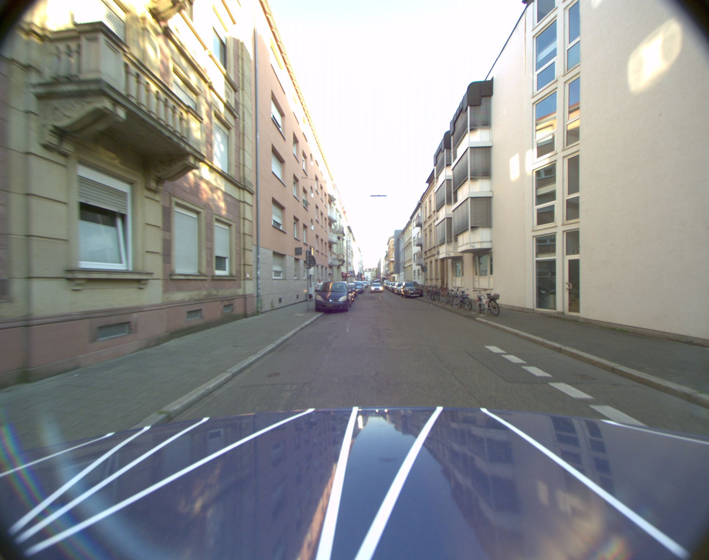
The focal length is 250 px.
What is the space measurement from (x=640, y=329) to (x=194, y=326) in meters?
11.8

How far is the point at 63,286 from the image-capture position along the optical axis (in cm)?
394

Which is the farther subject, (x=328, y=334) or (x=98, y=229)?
(x=328, y=334)

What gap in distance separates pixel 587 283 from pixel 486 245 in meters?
6.57

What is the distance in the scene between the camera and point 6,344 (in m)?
3.41

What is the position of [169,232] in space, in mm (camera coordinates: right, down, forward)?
(-4718, -1271, 6297)

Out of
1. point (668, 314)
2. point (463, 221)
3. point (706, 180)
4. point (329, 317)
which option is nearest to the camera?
point (706, 180)

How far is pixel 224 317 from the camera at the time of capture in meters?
8.42

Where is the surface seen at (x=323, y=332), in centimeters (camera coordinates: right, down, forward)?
(-110, 170, 844)

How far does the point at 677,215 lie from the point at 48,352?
40.1 feet

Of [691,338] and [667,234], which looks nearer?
[691,338]

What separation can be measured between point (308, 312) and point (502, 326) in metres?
8.54

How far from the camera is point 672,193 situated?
5660mm

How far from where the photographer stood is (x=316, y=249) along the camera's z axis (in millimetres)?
23066

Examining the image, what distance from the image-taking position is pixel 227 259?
29.7 feet

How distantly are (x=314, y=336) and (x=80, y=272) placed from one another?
17.6 ft

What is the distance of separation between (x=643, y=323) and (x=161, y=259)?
12081mm

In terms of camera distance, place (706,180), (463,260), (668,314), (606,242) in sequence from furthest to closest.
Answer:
(463,260), (606,242), (668,314), (706,180)

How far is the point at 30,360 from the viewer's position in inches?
141

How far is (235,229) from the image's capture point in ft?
30.8

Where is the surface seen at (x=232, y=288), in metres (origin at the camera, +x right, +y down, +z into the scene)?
(-4.51, 0.21, 9.12)

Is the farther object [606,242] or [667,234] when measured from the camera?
[606,242]

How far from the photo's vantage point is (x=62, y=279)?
3.93m
